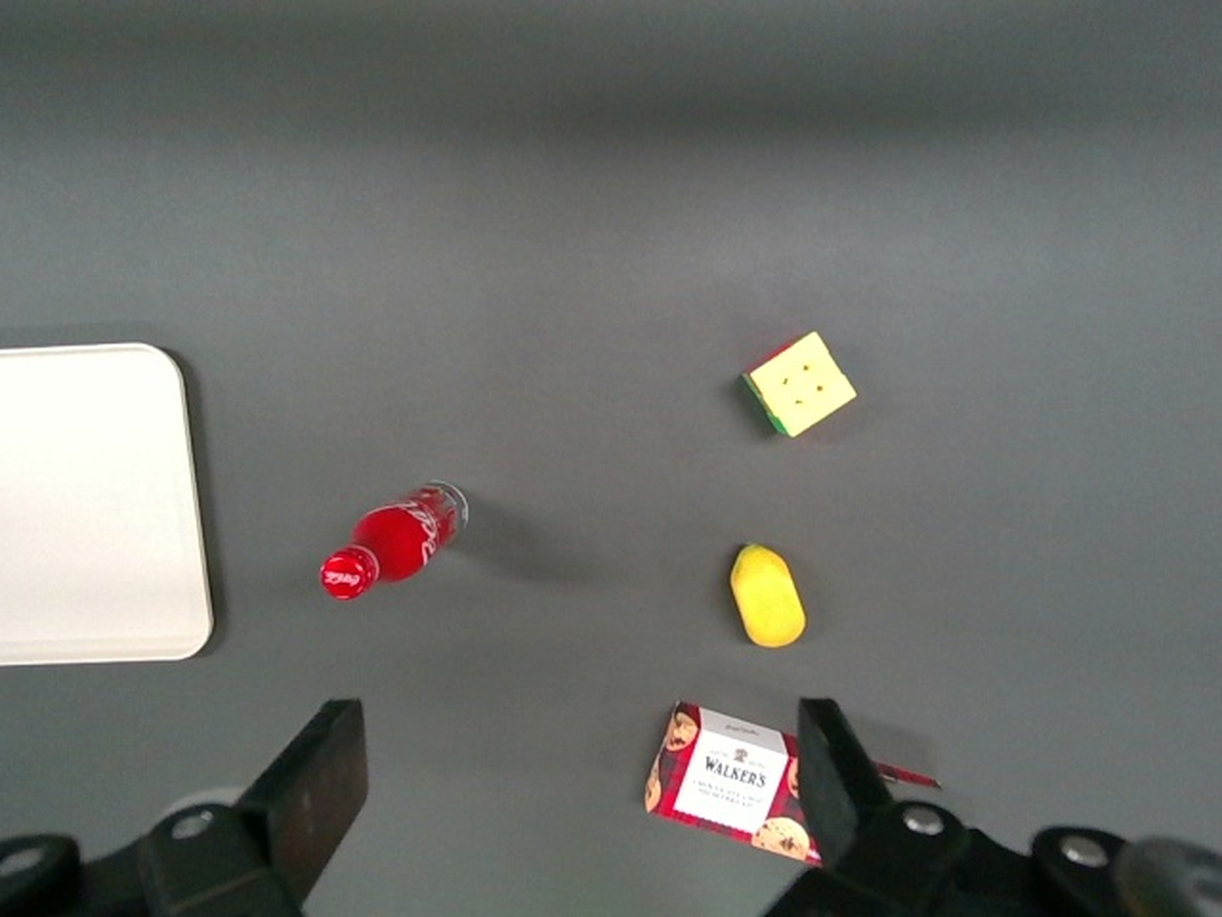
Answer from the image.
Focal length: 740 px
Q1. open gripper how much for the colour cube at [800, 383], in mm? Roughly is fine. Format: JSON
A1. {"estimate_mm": 60}

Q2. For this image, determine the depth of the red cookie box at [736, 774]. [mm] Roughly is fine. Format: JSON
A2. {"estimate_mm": 587}

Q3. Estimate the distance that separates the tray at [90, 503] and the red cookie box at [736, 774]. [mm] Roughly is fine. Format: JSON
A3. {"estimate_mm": 581}

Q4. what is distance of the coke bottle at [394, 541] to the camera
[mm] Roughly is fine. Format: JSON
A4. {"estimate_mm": 472}

